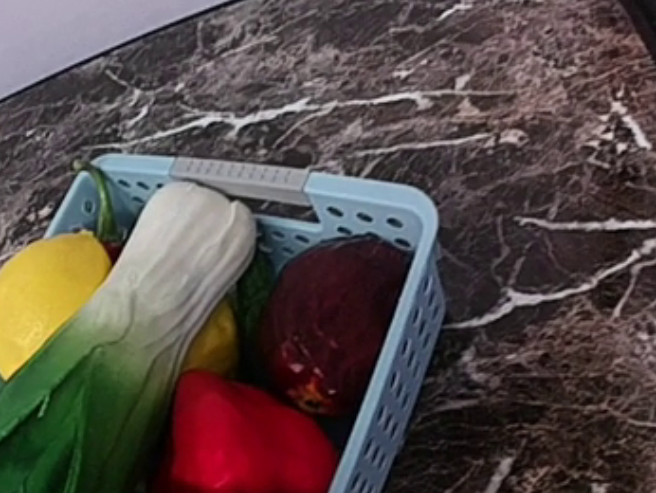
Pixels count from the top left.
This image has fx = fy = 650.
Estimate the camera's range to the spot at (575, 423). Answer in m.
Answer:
about 0.280 m
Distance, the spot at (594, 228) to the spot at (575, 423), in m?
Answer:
about 0.104 m
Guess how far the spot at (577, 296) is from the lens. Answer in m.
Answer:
about 0.310 m
